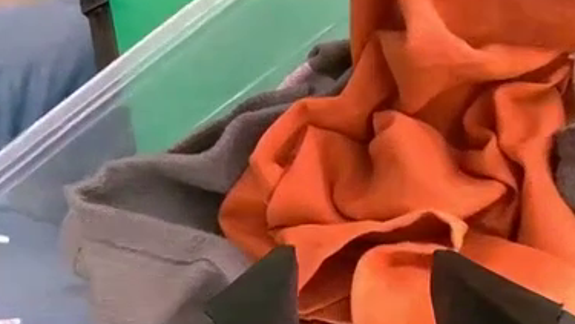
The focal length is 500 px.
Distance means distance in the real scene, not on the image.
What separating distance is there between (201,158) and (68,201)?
0.055 metres

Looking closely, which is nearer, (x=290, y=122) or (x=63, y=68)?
(x=290, y=122)

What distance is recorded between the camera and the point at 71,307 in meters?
0.211

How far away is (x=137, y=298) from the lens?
18.4 cm

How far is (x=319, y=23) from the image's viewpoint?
0.190 metres

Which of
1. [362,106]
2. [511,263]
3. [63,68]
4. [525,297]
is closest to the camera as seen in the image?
[525,297]

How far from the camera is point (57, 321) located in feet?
0.672

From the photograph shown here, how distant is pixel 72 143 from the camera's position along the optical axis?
191mm

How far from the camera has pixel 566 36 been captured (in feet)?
0.505

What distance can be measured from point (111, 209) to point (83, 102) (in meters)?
0.041

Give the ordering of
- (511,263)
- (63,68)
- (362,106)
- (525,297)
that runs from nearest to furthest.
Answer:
(525,297), (511,263), (362,106), (63,68)

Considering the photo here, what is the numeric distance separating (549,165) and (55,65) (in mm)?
879

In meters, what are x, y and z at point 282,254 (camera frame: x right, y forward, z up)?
(-0.001, 0.100, -0.019)

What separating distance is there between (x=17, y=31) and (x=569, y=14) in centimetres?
92.0

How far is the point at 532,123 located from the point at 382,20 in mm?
60

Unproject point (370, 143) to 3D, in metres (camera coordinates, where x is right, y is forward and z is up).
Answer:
(0.030, 0.179, 0.006)

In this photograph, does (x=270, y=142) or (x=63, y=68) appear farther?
(x=63, y=68)

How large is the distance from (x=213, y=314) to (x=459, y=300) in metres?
0.042

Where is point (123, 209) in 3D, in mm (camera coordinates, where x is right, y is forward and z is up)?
(-63, 195, -19)

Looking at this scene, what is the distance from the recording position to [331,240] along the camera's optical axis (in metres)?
0.154

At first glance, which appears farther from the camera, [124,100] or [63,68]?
[63,68]

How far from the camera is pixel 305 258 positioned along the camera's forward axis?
0.509 ft

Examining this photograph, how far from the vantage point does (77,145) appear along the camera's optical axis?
0.192 m
